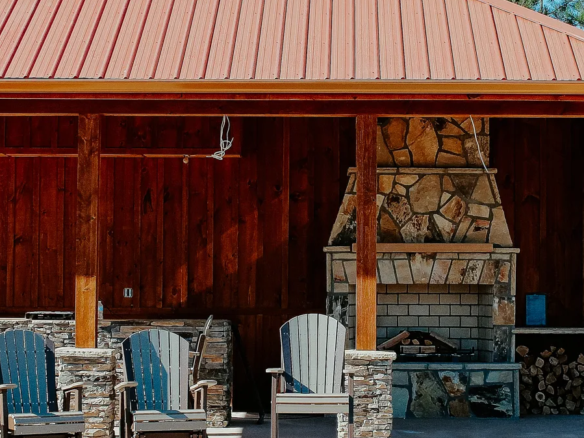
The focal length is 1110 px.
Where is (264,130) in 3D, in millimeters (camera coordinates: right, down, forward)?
(-300, -980, 12309)

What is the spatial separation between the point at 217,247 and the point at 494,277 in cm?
307

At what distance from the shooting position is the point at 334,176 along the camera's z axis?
40.2 feet

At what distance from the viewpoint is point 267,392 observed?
39.3ft

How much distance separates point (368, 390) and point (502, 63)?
3.02 m

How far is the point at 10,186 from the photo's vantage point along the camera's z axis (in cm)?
1268

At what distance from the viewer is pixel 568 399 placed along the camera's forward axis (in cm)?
1188

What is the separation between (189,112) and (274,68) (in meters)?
0.86

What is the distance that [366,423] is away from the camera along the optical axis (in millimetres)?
9263

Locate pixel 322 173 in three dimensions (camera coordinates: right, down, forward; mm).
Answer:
(341, -503, 12264)

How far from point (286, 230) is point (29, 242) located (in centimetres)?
291

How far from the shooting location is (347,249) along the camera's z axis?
37.5 feet

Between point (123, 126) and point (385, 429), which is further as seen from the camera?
point (123, 126)

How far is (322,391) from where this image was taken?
9.31 meters

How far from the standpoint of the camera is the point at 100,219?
12434mm

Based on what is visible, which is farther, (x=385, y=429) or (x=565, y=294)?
(x=565, y=294)

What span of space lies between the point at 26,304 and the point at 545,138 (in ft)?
20.1

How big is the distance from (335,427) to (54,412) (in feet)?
9.65

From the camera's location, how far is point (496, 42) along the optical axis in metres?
9.88

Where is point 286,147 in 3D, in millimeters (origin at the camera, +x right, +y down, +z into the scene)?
(-55, -791, 12278)

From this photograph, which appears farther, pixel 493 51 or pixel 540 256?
pixel 540 256
